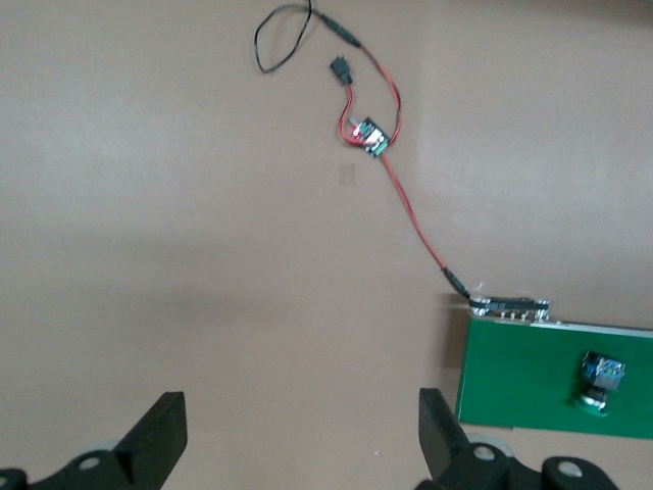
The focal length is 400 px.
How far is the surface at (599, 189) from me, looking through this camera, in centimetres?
57.7 centimetres

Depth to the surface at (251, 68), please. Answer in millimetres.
559 millimetres

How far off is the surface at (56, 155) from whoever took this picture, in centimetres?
57.3 centimetres

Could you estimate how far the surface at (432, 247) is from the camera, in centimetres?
58.8 centimetres

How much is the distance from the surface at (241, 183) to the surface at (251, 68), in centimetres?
16.2 centimetres

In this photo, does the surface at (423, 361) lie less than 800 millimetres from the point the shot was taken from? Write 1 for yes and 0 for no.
1

